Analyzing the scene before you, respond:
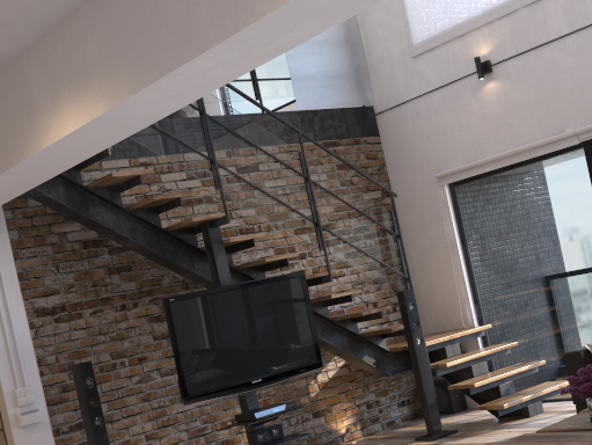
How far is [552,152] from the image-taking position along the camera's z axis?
819cm

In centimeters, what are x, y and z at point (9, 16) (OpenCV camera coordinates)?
(-114, -82, 434)

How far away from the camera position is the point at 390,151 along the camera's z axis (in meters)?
9.65

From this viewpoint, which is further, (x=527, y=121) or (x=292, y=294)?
(x=527, y=121)

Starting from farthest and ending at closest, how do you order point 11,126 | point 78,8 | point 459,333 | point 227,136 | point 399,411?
point 399,411
point 459,333
point 227,136
point 11,126
point 78,8

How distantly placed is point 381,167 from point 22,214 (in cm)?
348

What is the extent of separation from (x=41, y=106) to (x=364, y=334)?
4.33 metres

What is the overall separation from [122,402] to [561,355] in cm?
356

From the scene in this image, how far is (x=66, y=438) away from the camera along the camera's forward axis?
7.47 meters

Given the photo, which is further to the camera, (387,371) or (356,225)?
(387,371)

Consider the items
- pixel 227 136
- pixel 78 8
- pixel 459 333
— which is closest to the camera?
pixel 78 8

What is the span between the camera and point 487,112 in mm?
8638

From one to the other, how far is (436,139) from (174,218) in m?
2.47

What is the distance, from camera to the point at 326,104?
9351mm

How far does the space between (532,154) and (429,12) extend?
1.66 meters

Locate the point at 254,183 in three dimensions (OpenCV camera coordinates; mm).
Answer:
(-299, -280, 7634)

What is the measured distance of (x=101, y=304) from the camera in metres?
7.82

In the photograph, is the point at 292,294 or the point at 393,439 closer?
the point at 292,294

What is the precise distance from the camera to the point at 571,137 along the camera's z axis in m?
7.95

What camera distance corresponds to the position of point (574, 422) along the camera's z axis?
17.4 ft

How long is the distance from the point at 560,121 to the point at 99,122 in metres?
4.60

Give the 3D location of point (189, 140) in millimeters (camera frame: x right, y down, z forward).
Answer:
(-738, -567, 7383)

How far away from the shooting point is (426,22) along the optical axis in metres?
9.07
